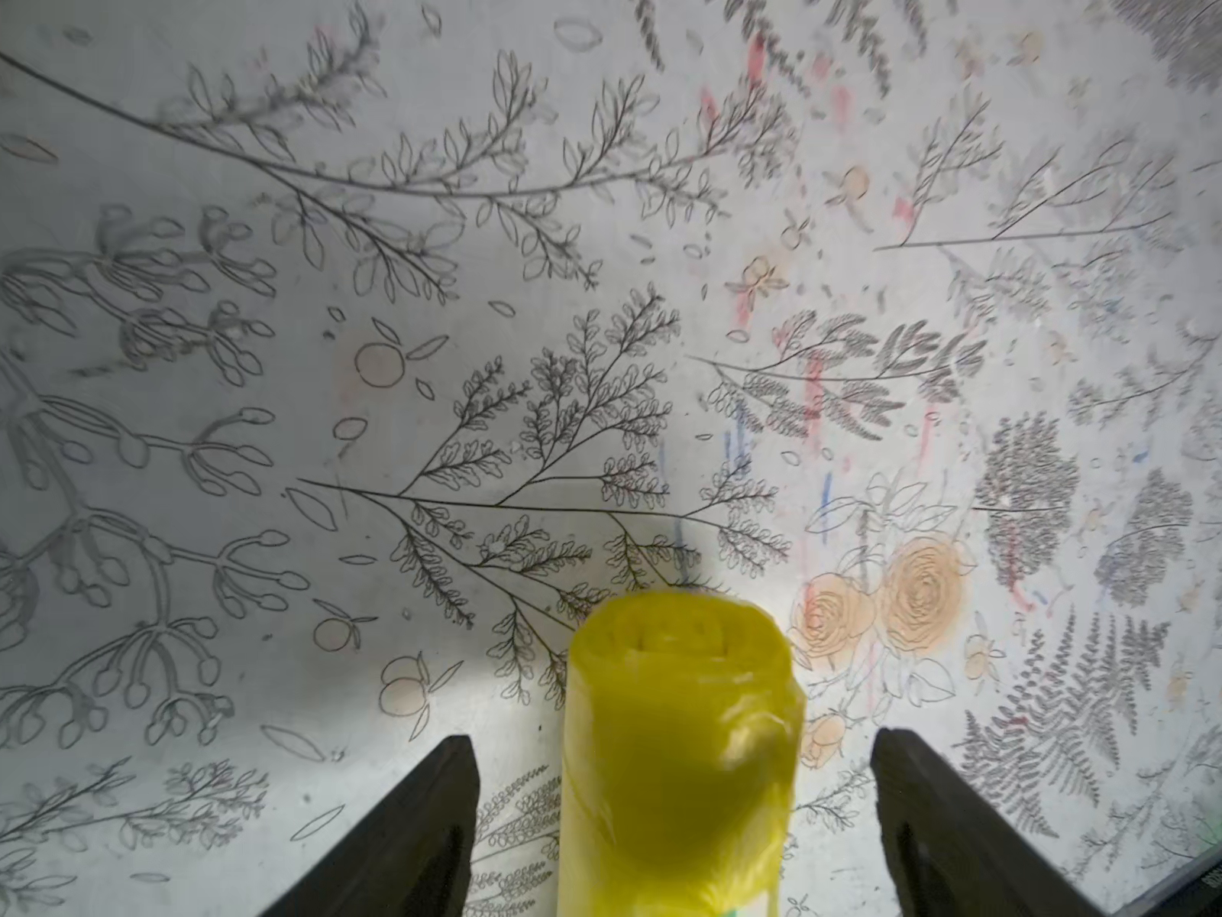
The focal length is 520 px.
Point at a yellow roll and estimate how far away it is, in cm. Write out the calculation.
Position in the image: (684, 708)
Endpoints: (563, 753), (796, 759)
Size in pixels = sqrt((796 - 563)**2 + (759 - 753)**2) = 233 px
True size ~ 4.4 cm
Distance = focal length * true size / size in pixels = 520 * 4.4 / 233 = 9.8 cm
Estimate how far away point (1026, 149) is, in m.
0.18
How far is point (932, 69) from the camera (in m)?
0.16
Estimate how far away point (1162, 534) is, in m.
0.24
